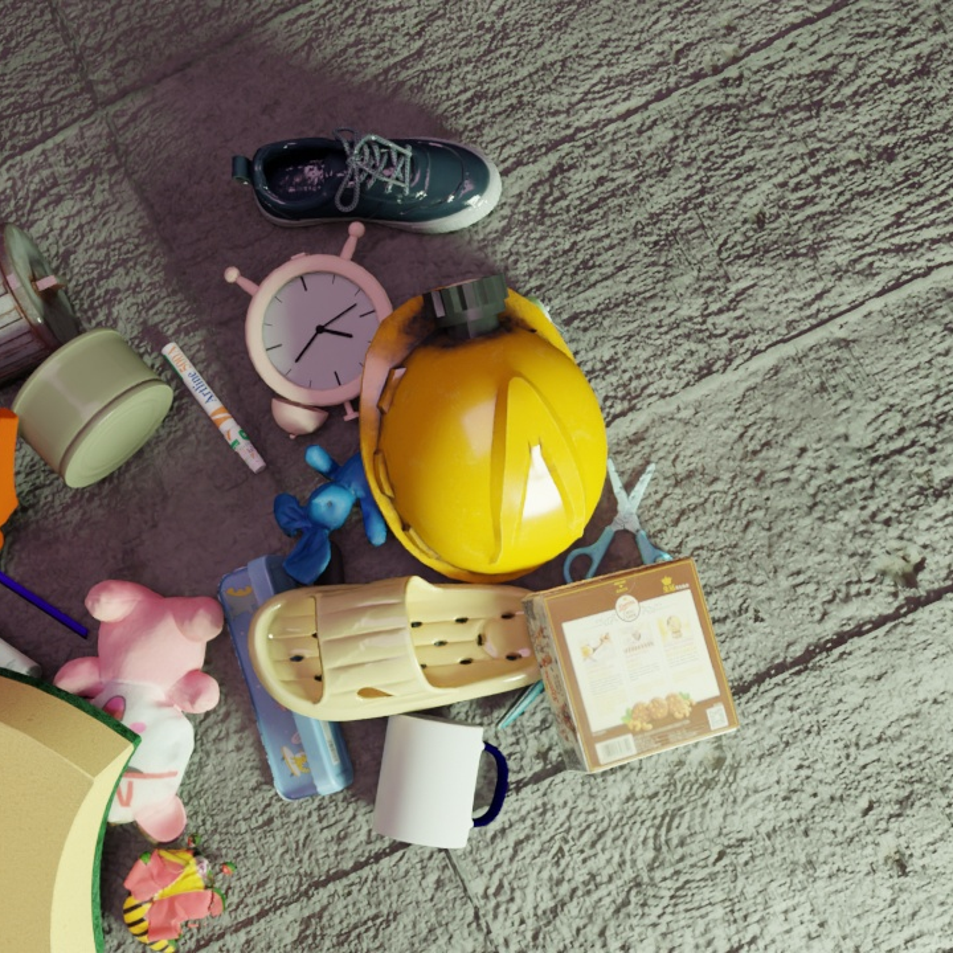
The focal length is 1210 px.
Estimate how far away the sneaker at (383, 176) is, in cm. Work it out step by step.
Edges: (231, 171), (503, 186)
Physical span parallel to the image plane ~ 24.3 cm
Span in the image = sqrt((503 - 231)**2 + (186 - 171)**2) = 272 px
Distance = focal length * physical span / span in the image = 1210 * 24.3 / 272 = 108.1 cm
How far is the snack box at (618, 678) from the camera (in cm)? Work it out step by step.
Edges: (605, 574), (655, 754)
Physical span parallel to the image plane ~ 15.1 cm
Span in the image = sqrt((655 - 605)**2 + (754 - 574)**2) = 187 px
Distance = focal length * physical span / span in the image = 1210 * 15.1 / 187 = 97.7 cm
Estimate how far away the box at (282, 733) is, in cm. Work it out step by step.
Edges: (251, 560), (321, 795)
Physical span parallel to the image plane ~ 21.1 cm
Span in the image = sqrt((321 - 251)**2 + (795 - 560)**2) = 245 px
Distance = focal length * physical span / span in the image = 1210 * 21.1 / 245 = 104.2 cm
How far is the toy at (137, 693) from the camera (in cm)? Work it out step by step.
Edges: (176, 596), (113, 825)
Physical span parallel to the image plane ~ 20.4 cm
Span in the image = sqrt((176 - 113)**2 + (825 - 596)**2) = 238 px
Distance = focal length * physical span / span in the image = 1210 * 20.4 / 238 = 103.7 cm
